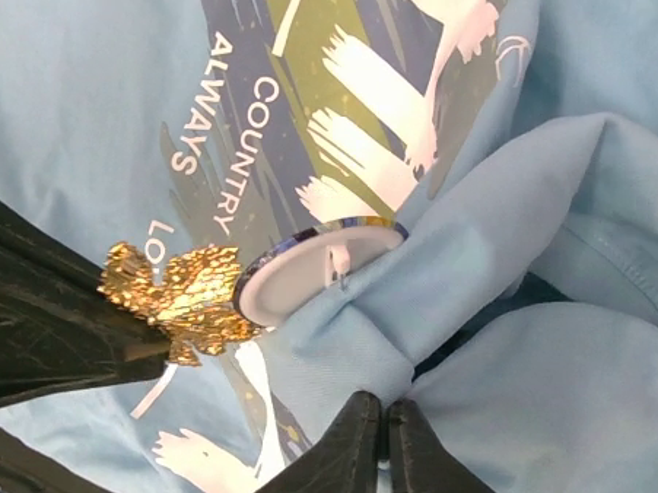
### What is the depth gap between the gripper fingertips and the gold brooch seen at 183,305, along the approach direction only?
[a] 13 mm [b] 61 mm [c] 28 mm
c

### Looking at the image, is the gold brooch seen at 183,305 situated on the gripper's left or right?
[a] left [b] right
a

